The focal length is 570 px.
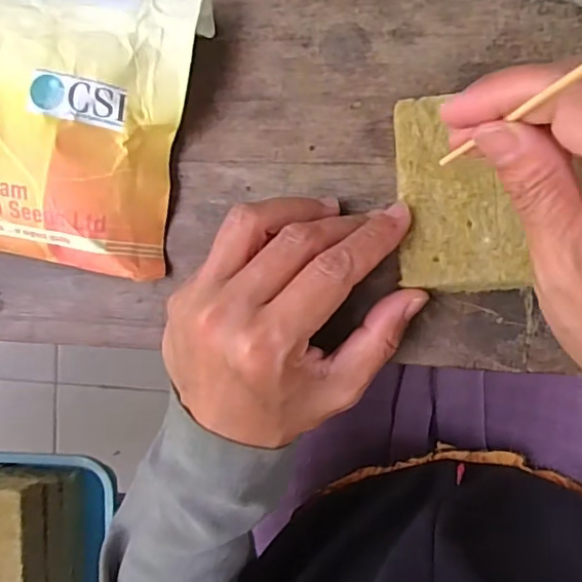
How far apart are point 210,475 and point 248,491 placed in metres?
0.019

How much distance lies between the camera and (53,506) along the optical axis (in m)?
0.555

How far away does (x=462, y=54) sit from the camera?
0.244 meters

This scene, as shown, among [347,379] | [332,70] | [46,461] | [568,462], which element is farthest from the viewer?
[46,461]

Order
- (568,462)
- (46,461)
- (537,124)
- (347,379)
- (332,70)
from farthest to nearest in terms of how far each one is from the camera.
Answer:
(46,461)
(568,462)
(332,70)
(347,379)
(537,124)

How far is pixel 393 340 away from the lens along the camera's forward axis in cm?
22.8

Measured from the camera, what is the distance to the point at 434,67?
247mm

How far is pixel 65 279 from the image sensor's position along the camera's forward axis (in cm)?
27.7

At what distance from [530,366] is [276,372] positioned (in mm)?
111

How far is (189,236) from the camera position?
0.880 feet

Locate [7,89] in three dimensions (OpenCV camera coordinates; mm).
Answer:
(-113, -80, 244)

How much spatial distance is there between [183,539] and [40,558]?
0.362 metres

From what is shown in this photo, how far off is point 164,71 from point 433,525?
0.256 m

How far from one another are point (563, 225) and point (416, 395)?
275 mm

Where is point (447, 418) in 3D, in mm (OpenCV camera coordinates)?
(120, 98, 422)

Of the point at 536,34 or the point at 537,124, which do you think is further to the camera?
the point at 536,34

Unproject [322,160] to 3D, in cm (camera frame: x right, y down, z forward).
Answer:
(1.5, -5.7, 25.6)

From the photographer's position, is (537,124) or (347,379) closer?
(537,124)

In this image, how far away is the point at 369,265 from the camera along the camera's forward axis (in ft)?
0.699

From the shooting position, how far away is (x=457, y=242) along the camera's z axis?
0.730 ft

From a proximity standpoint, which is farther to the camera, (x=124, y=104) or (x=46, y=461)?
(x=46, y=461)

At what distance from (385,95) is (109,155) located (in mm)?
121

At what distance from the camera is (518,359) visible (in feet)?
0.775
